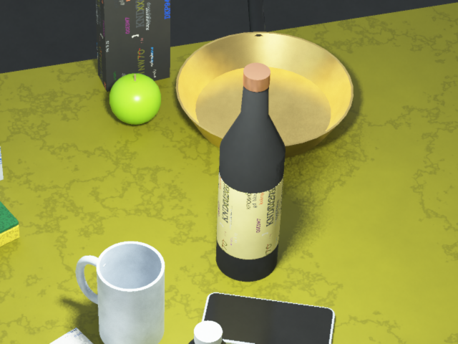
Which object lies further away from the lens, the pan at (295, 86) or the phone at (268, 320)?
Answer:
The pan.
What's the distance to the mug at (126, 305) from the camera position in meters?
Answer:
1.72 metres.
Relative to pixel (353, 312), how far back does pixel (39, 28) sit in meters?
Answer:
1.62 metres.
